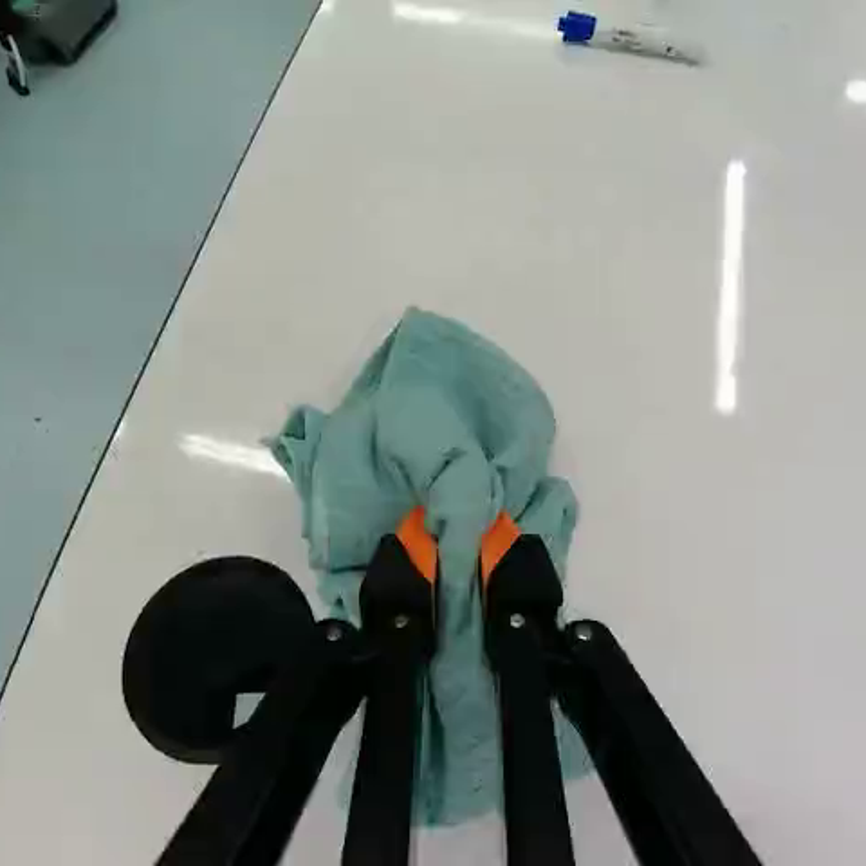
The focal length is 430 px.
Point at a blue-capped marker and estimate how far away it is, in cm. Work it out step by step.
Position in the image: (576, 26)
Edges: (557, 24), (700, 53)
Apparent size = sqrt((700 - 557)**2 + (53 - 24)**2) = 146 px
Actual size ~ 12.2 cm
Depth = focal length * actual size / apparent size = 430 * 12.2 / 146 = 35.9 cm
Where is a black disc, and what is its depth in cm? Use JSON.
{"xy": [215, 632], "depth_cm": 20.6}
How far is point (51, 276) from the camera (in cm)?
118.3
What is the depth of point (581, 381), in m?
0.251
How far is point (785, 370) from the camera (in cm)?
25.5
